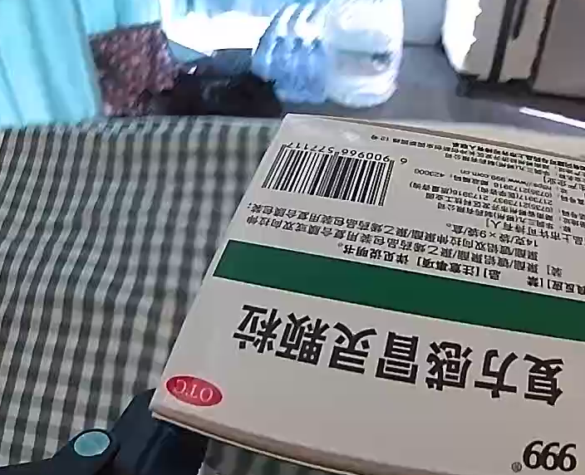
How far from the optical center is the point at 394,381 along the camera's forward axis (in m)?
0.077

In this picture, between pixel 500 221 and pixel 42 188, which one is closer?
pixel 500 221

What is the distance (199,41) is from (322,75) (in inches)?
23.54

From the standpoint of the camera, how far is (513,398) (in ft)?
0.237

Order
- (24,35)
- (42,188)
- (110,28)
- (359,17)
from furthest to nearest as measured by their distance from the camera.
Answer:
1. (110,28)
2. (359,17)
3. (24,35)
4. (42,188)

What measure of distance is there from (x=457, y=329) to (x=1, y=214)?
1.541ft

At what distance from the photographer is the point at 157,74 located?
1.573m

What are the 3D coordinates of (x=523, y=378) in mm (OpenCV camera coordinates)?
(36, 23, 74)

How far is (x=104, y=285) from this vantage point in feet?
1.277

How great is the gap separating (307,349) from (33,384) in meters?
0.340

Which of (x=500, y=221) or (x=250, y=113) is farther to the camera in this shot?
(x=250, y=113)

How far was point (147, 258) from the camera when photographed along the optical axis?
40.6 cm

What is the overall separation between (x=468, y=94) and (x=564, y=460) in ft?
5.916

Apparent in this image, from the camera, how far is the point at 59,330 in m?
0.368

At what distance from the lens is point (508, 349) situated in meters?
0.077

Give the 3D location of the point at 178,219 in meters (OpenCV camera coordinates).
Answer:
(-0.097, -0.014, 0.428)

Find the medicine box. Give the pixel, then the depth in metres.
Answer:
(414,327), 0.082 metres

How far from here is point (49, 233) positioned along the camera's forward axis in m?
0.430
